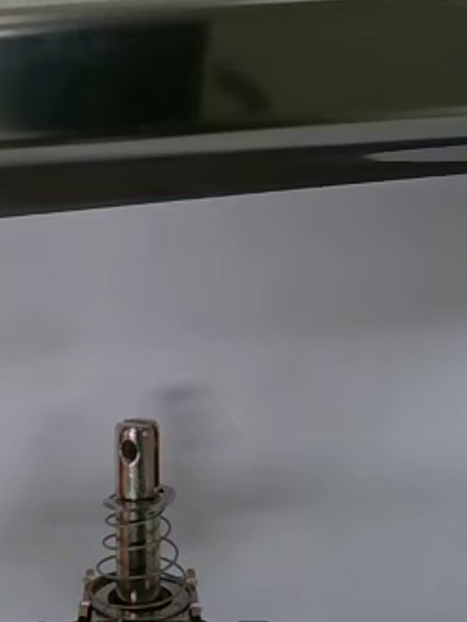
The distance between the lens and the tray at pixel <162, 84> is 2.8in.
The range from the camera to the surface at <357, 78> is 2.9in.
The depth of the surface at <323, 338> exceeds that of the surface at <342, 33> by 1.6in.
Depth comparison of the surface at <289, 55> and the surface at <73, 444>: the farther is the surface at <73, 444>.
